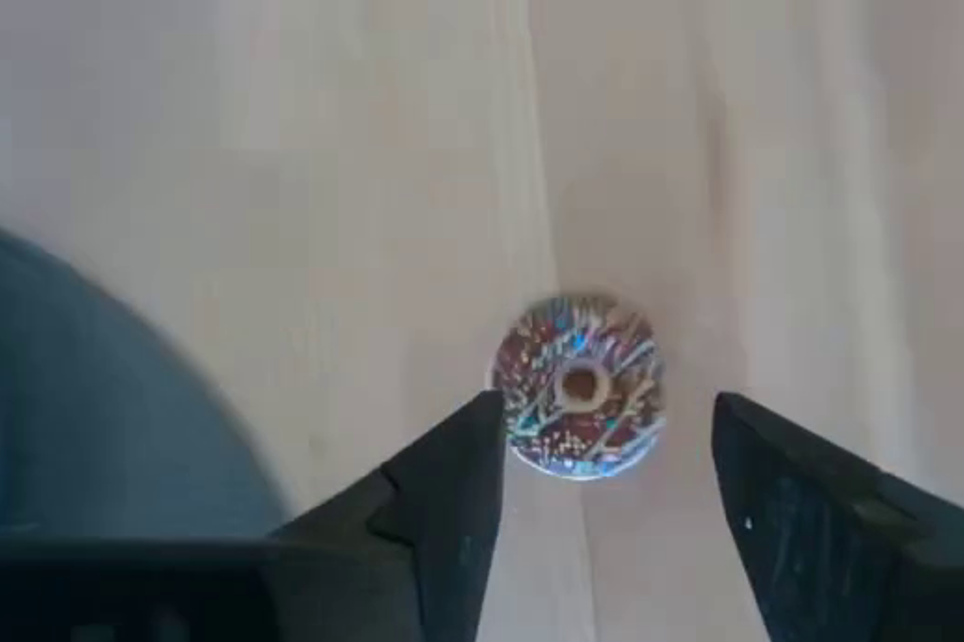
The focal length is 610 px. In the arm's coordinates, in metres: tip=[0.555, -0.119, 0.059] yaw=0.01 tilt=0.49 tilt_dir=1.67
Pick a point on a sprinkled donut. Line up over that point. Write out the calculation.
Sprinkled donut: at (581, 387)
Where the gripper would land: (595, 430)
Offset right in the picture ≈ -0.004 m
Offset up in the picture ≈ 0.011 m
Picture right, in the arm's axes = (cos(yaw), sin(yaw)) = (cos(0.01), sin(0.01)) = (1.000, 0.010)
Picture up, in the arm's axes = (-sin(yaw), cos(yaw)) = (-0.010, 1.000)
Move = offset right * picture right + offset up * picture up = -0.004 * (1.000, 0.010) + 0.011 * (-0.010, 1.000) = (-0.004, 0.011) m
New position = tip + move = (0.555, -0.119) + (-0.004, 0.011) = (0.551, -0.108) m
Distance to move = sqrt((-0.004)^2 + 0.011^2) = 0.012 m
Lined up before moving (within 0.02 m)? 0.012 < 0.02, so yes
